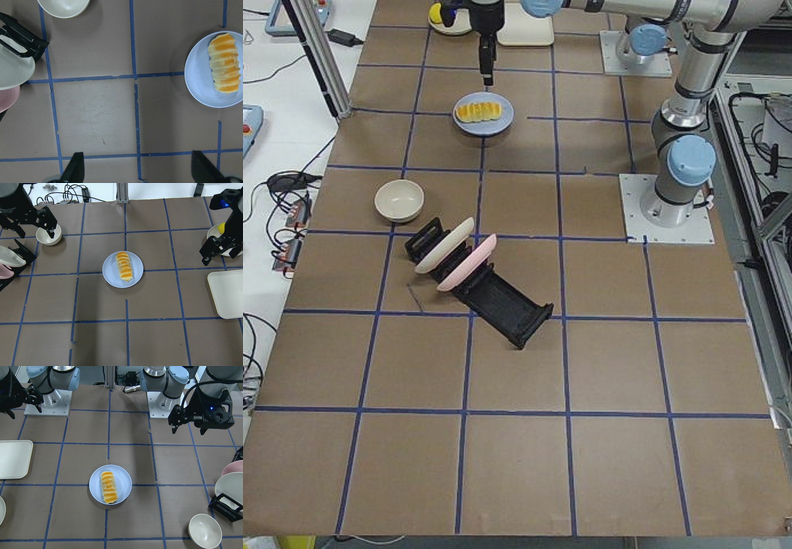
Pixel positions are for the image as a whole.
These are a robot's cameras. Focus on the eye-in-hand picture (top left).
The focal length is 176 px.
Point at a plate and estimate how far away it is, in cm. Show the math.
Pixel: (198, 80)
Edges: (213, 32), (213, 107)
Span in pixels = 107 − 32 = 75 px
True span ≈ 19.6 cm
Distance = focal length × true span ÷ span in pixels = 176 × 19.6 ÷ 75 = 46.0 cm
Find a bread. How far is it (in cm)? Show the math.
Pixel: (224, 63)
Edges: (220, 34), (228, 93)
Span in pixels = √((228 − 220)² + (93 − 34)²) = 60 px
True span ≈ 15.4 cm
Distance = focal length × true span ÷ span in pixels = 176 × 15.4 ÷ 60 = 45.2 cm
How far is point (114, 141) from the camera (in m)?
0.528
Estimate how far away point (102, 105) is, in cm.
50.9
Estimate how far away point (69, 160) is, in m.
0.541
